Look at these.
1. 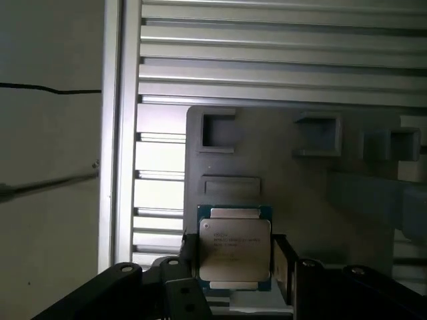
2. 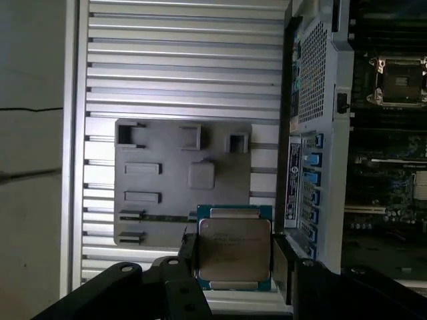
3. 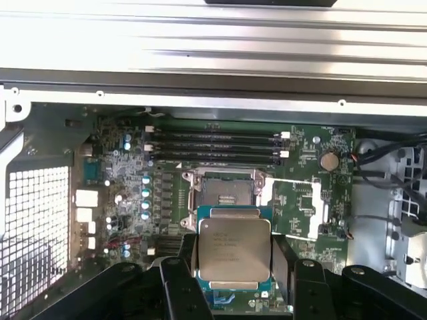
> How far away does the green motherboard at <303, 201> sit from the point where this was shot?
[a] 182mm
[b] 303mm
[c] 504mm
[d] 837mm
b
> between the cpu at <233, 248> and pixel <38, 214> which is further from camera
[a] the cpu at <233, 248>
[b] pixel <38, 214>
b
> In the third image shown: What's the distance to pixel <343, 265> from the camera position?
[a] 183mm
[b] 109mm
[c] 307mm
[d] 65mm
c
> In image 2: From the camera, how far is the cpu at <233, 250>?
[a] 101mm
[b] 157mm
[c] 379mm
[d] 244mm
b
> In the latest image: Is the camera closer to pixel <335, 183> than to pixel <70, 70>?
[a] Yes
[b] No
b
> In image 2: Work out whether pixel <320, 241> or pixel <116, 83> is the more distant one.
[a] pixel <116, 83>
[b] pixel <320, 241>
a
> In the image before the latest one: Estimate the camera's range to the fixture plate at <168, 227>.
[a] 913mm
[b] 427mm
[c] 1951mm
b
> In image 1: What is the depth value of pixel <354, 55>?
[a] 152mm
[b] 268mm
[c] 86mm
b
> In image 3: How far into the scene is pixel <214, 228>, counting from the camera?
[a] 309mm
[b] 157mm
b
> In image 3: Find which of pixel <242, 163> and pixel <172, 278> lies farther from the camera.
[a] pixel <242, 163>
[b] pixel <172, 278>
a
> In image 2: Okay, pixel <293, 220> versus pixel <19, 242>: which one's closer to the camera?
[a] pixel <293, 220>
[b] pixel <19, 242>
a
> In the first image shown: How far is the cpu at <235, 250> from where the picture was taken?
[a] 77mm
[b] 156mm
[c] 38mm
b
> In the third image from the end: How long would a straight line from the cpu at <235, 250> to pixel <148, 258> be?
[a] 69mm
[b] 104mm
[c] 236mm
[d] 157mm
d
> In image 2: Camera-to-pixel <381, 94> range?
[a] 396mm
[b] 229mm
a
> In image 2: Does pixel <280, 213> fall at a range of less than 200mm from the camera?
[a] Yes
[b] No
b
